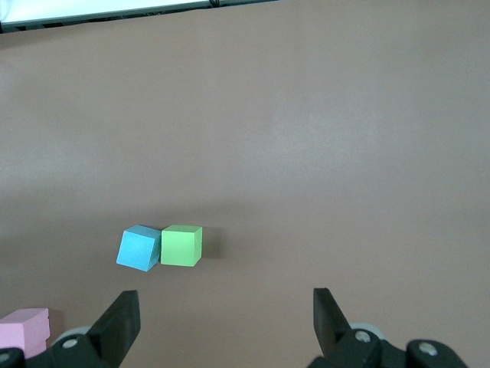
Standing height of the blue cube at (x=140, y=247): 6 cm
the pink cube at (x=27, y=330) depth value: 55 cm
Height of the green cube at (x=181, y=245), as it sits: 6 cm
